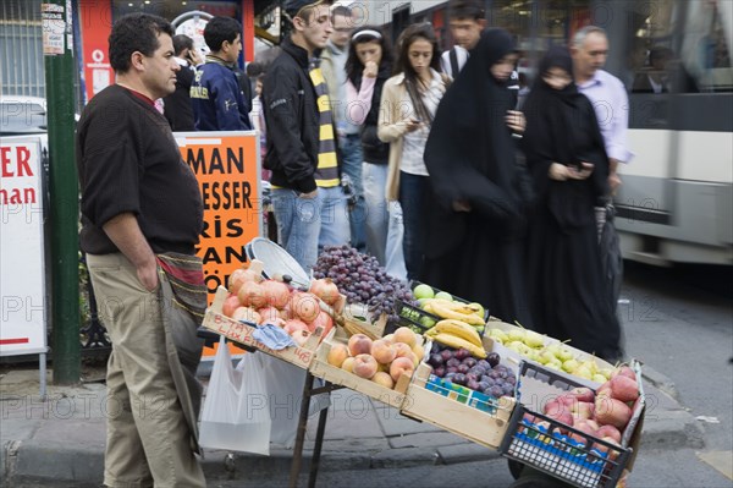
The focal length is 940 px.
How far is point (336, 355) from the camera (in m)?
3.822
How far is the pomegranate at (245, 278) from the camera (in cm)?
409.8
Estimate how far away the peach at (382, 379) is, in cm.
376.4
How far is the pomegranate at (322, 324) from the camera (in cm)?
408.2
